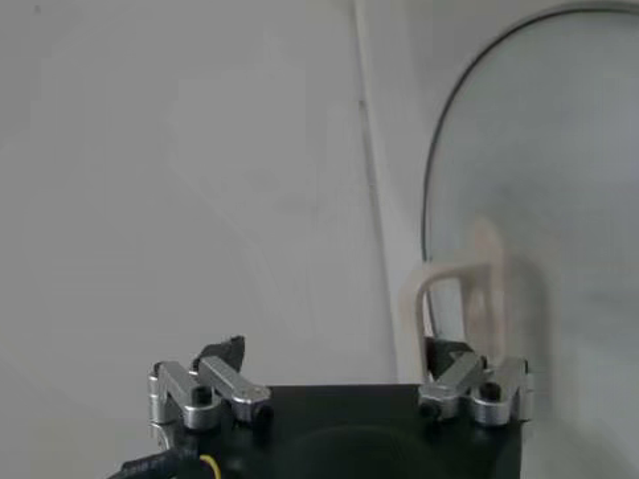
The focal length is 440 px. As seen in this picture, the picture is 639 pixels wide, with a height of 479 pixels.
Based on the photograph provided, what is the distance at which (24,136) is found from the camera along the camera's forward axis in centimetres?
43.5

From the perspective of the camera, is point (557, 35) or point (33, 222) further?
point (33, 222)

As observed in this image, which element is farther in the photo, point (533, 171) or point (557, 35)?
point (533, 171)

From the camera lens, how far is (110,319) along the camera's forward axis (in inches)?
18.55

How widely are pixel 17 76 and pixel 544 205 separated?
1.604 ft

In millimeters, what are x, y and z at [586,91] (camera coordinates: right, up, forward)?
(102, 57, 168)

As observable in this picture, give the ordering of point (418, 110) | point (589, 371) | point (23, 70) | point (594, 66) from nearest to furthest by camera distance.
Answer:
point (594, 66), point (589, 371), point (418, 110), point (23, 70)

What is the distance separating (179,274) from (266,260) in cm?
9.7

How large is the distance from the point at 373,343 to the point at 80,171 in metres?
0.38

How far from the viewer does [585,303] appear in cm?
18.7

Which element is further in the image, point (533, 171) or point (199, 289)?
point (199, 289)

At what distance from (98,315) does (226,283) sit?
14.3 cm

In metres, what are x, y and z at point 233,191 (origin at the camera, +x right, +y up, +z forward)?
(-0.094, 0.053, 0.475)

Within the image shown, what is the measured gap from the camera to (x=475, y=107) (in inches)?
9.86

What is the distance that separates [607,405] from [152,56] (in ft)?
1.55

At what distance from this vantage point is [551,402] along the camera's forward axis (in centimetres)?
22.2

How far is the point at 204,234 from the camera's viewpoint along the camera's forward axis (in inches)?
18.73

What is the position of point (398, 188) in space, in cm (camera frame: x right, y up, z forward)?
(7.5, 4.8, 41.4)

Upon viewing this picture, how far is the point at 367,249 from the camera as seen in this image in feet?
1.66

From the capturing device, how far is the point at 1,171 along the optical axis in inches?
17.15

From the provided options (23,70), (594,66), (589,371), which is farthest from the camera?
(23,70)

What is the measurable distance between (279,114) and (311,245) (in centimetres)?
14.8

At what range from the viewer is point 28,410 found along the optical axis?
470mm
